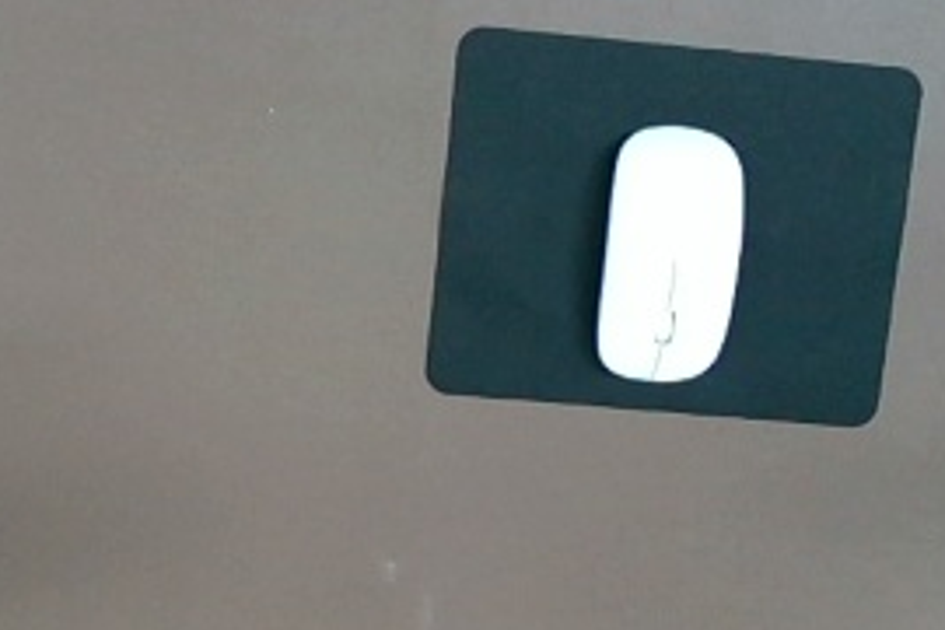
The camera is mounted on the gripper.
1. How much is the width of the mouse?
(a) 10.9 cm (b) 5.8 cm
b
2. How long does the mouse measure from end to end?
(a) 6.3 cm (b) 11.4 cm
b
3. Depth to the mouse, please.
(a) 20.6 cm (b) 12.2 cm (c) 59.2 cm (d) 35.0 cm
c
